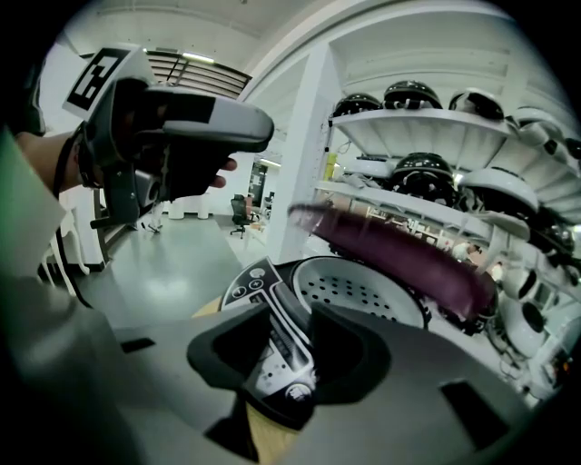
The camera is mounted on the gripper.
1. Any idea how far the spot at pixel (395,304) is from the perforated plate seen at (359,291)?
7 centimetres.
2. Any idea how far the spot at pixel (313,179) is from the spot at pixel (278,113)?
241 centimetres.
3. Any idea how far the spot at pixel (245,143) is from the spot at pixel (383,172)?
73 centimetres.
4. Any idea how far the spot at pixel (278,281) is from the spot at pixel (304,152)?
83 centimetres.
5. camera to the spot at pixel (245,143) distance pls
9 centimetres.
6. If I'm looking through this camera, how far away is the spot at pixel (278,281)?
14 centimetres.
